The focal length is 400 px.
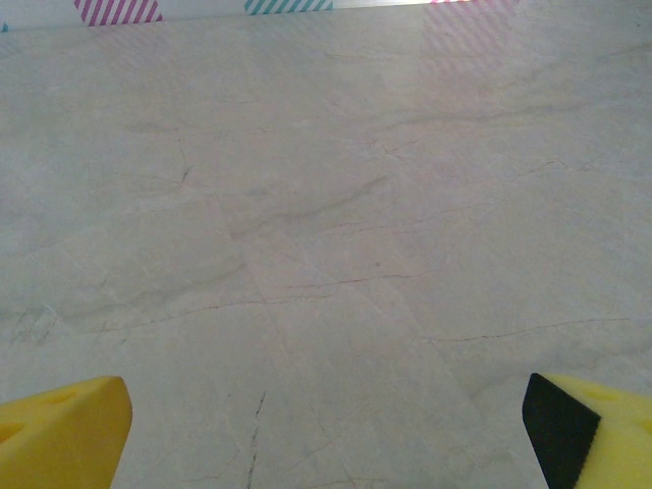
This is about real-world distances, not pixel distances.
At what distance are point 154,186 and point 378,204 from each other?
0.14m

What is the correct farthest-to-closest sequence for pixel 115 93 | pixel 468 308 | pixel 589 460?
pixel 115 93 → pixel 468 308 → pixel 589 460

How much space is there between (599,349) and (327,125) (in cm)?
19.8

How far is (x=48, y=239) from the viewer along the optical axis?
22.7 centimetres

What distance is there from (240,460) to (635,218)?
8.56 inches

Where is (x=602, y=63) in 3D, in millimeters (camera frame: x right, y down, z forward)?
(207, -134, 292)

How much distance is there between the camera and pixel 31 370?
0.18 meters

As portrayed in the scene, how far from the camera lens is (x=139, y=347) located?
0.18m

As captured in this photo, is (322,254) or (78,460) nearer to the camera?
(78,460)

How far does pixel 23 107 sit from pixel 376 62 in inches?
11.38

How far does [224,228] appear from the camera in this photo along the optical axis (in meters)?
0.22

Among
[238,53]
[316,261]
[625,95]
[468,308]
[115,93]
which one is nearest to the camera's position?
[468,308]

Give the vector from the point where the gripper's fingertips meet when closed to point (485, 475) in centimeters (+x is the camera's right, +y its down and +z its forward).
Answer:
(5.5, 4.4, 4.4)

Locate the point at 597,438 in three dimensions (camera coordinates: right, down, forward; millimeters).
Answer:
(49, 34, 70)

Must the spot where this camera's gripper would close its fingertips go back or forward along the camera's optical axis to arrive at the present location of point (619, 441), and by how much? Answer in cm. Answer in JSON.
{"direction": "back", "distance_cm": 2.8}

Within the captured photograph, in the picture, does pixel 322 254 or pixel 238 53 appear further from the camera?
pixel 238 53

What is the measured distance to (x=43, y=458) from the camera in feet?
0.22

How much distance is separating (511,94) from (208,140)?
213mm

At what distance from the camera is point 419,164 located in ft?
0.79

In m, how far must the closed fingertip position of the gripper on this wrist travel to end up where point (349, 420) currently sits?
0.07

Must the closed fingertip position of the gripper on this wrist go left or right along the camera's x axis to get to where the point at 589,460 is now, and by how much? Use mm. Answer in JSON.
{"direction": "right", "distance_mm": 47}

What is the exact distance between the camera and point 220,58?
347mm

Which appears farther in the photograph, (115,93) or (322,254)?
(115,93)

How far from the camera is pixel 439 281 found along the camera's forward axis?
18.8 cm

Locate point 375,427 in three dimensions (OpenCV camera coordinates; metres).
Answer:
(0.020, 0.068, 0.150)

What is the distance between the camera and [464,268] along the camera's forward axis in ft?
0.63

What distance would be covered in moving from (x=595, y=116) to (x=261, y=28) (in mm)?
292
